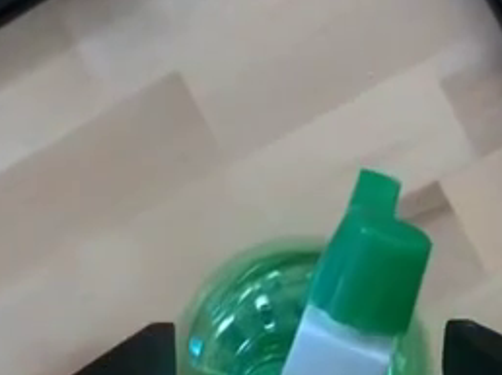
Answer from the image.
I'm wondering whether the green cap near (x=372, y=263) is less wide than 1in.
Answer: Yep
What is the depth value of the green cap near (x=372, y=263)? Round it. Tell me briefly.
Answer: The distance between the lens and the green cap near (x=372, y=263) is 9cm.
